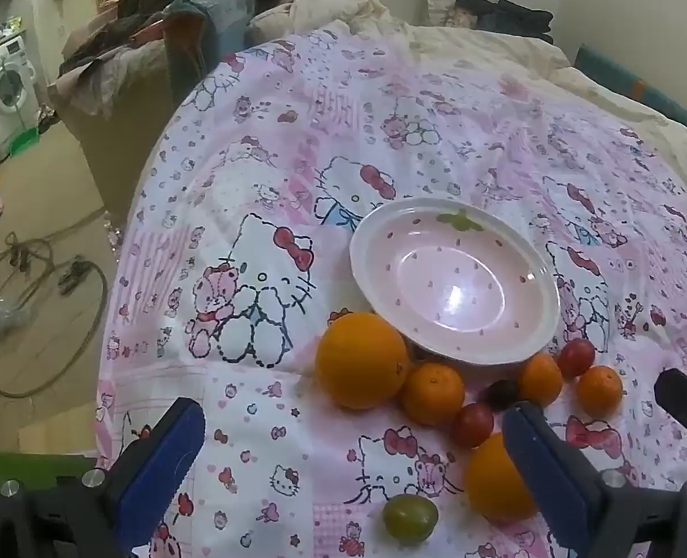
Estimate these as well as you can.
[request] How far off is the spot at pixel (x=440, y=279) from whoever took this picture?
[reply] Approximately 318mm
[request] Quick check: how far is the spot at pixel (x=423, y=517) from the spot at pixel (x=518, y=509)?
[reply] Approximately 57mm
[request] Tell me which of the spot at pixel (x=253, y=12) and the spot at pixel (x=423, y=517) is more distant from the lens.
[reply] The spot at pixel (x=253, y=12)
[request] Give me the depth of the spot at pixel (x=518, y=509).
[reply] Approximately 152mm
[request] Compared with the spot at pixel (x=479, y=465), is the spot at pixel (x=290, y=329) closer to the camera? Write 1 for yes and 0 for no.
[reply] 0
